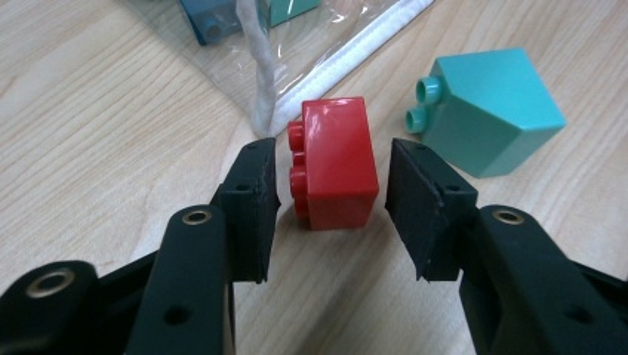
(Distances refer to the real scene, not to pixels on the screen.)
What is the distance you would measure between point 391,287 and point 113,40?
0.556 ft

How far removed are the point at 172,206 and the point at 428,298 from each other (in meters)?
0.094

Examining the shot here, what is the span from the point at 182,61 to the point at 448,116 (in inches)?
4.67

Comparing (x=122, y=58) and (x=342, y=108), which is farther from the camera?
(x=122, y=58)

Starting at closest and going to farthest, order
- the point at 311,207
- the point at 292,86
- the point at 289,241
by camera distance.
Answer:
1. the point at 311,207
2. the point at 289,241
3. the point at 292,86

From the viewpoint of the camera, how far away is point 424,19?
0.516 ft

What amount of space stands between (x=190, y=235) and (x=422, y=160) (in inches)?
2.32

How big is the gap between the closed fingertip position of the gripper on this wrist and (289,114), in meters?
0.033

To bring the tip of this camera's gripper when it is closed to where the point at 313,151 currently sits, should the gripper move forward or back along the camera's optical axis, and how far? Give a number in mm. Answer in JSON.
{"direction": "back", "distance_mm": 20}

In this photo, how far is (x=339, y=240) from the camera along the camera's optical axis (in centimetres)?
11.0

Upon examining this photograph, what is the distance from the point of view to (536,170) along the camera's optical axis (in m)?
0.120

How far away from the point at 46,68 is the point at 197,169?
0.097 meters

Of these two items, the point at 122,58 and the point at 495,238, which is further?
the point at 122,58

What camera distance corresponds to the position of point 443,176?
7.6cm

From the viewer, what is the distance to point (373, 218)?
11.3cm

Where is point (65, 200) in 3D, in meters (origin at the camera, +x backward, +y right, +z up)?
(-0.119, -0.093, -0.009)

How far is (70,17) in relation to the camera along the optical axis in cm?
16.6

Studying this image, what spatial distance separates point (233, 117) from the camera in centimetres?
13.4

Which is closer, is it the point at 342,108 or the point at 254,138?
the point at 342,108

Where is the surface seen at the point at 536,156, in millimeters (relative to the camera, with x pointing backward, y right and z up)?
(-123, 86, 8)

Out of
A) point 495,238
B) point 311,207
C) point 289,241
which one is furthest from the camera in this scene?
point 289,241

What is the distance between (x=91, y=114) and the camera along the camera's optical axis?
13.7 centimetres

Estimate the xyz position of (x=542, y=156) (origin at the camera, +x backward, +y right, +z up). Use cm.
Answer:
(-12.3, 8.8, 0.8)

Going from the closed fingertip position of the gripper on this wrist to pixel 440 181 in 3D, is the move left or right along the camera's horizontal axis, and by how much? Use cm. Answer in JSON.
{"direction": "right", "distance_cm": 2.4}

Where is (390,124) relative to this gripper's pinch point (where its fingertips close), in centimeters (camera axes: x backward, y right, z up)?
(-2.3, 2.6, 1.7)

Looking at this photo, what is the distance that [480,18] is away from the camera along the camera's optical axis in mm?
157
